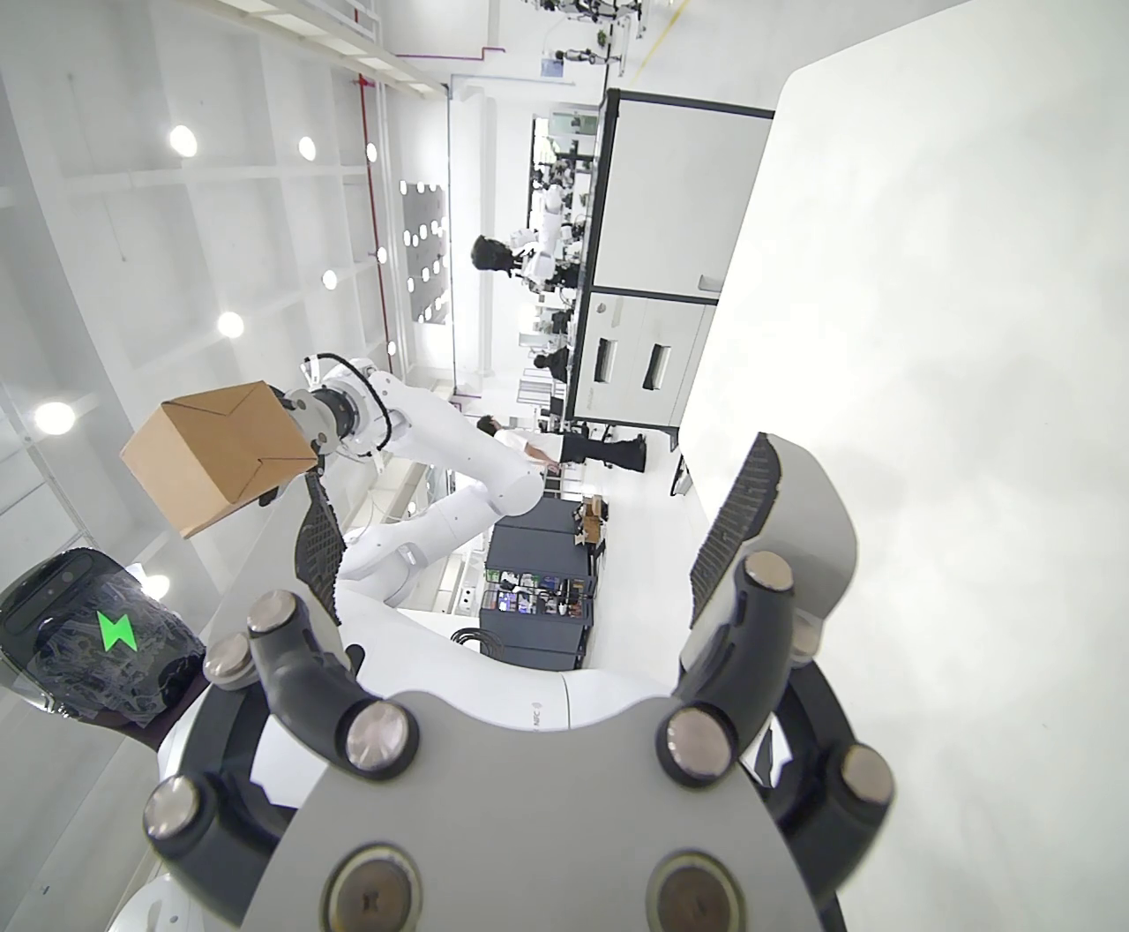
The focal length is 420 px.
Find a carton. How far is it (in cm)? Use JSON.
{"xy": [215, 457], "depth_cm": 28.5}
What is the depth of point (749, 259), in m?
0.595
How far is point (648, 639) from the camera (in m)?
2.835
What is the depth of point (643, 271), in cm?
93.0
